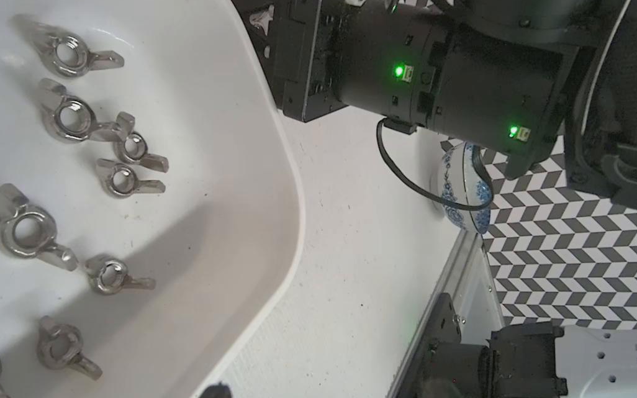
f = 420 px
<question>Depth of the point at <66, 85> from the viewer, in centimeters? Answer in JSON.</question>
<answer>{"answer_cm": 17.9}</answer>
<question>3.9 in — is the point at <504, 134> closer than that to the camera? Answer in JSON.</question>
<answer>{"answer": false}</answer>
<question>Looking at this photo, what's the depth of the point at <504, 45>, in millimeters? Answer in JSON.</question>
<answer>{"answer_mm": 184}</answer>
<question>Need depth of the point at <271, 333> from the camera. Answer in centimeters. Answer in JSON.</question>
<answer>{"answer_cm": 29.3}</answer>
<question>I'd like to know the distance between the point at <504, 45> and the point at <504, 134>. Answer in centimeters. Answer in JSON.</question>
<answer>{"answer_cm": 3.7}</answer>
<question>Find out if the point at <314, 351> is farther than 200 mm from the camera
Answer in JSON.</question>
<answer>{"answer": true}</answer>
